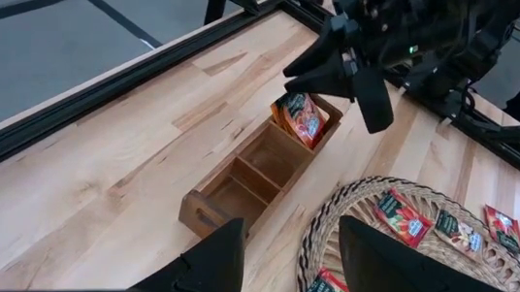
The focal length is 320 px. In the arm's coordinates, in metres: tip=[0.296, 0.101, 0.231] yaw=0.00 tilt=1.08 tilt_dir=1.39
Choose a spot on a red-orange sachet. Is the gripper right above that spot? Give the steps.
Red-orange sachet: at (300, 115)
Going straight down, the gripper lands: below the image
Offset right in the image ~ 0.084 m
Offset up in the image ~ 0.268 m
Image right, in the arm's axes = (cos(yaw), sin(yaw)) = (cos(0.00), sin(0.00)) = (1.000, 0.000)
Image up, in the arm's axes = (-sin(yaw), cos(yaw)) = (0.000, 1.000)
Move = offset right * image right + offset up * image up = 0.084 * (1.000, 0.000) + 0.268 * (0.000, 1.000) = (0.084, 0.268) m
Goal = tip + move = (0.296, 0.101) + (0.084, 0.268) = (0.380, 0.369) m
Distance to move = sqrt(0.084**2 + 0.268**2) = 0.281 m
Lined up (within 0.02 m)? 0.281 >= 0.02, so no
